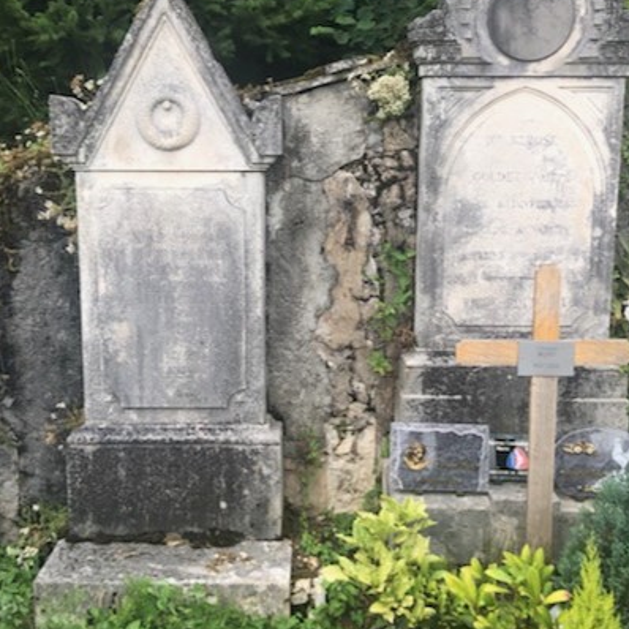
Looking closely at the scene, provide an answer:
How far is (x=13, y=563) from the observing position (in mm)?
4605

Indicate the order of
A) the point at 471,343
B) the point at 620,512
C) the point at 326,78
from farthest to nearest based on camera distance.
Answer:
the point at 326,78 → the point at 471,343 → the point at 620,512

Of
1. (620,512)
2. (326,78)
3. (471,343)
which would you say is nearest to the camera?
(620,512)

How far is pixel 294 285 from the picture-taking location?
15.9 feet

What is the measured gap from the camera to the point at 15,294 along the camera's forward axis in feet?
15.7

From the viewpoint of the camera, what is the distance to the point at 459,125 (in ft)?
14.4

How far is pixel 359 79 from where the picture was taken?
4.69 m

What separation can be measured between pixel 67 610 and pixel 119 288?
4.73 feet

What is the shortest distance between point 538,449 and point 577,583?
28.6 inches

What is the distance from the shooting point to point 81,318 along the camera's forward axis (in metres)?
4.61

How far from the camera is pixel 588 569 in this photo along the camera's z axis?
2765 millimetres

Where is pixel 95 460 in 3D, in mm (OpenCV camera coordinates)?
(-1017, 681, 4393)

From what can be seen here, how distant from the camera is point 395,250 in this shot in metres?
4.79

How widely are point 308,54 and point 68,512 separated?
3.39 m

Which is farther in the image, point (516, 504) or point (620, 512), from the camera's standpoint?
point (516, 504)

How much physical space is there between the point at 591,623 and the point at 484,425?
6.02 ft

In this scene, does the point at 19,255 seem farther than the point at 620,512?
Yes

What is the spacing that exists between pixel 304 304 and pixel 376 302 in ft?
1.24

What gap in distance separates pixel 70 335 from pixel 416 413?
1.80 meters

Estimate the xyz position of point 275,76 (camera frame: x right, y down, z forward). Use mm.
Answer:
(-265, -1642, 6479)

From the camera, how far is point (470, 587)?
332 centimetres

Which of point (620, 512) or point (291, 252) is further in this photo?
point (291, 252)

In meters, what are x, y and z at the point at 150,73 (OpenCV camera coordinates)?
(-0.73, -1.07, 4.21)
